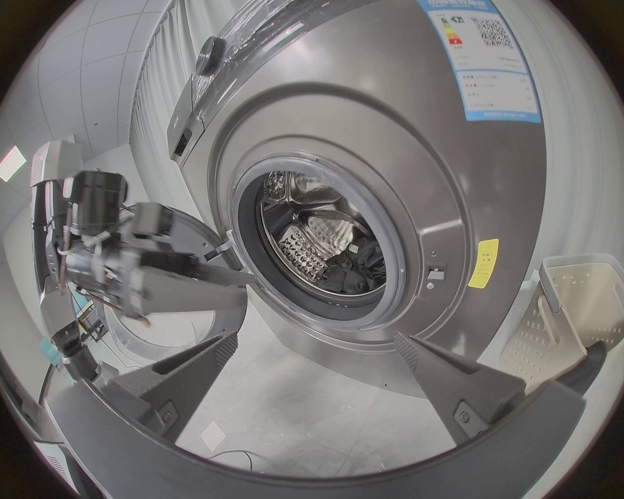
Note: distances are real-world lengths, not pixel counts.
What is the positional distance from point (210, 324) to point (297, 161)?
0.445 m

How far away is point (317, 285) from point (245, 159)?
311mm

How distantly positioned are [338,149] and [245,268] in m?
0.350

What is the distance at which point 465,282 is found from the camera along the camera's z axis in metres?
0.135

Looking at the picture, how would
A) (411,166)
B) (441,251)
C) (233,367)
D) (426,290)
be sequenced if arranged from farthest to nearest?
1. (233,367)
2. (426,290)
3. (441,251)
4. (411,166)

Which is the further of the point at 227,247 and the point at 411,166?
the point at 227,247

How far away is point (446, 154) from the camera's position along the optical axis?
0.096 metres

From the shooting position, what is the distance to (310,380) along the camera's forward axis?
0.490 m

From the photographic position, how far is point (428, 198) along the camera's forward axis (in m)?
0.126

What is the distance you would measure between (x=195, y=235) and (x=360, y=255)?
0.393m

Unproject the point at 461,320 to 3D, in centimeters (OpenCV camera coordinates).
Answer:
(18.2, 8.8, 15.7)

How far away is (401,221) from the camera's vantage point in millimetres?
152

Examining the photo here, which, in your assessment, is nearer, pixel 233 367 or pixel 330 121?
pixel 330 121

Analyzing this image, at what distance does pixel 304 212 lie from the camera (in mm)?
609

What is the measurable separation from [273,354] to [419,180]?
29.57 inches

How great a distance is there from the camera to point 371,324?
0.258m

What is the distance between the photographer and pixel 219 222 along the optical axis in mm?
359

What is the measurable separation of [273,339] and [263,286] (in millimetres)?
433

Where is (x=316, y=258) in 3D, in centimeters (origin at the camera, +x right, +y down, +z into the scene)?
(1.0, 3.1, 56.3)

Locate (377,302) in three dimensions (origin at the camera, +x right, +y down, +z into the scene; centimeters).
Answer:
(11.5, 9.7, 28.6)

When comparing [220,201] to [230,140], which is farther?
[220,201]

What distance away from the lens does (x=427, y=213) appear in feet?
0.437

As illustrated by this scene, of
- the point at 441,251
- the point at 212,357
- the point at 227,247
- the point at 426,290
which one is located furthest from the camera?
the point at 227,247
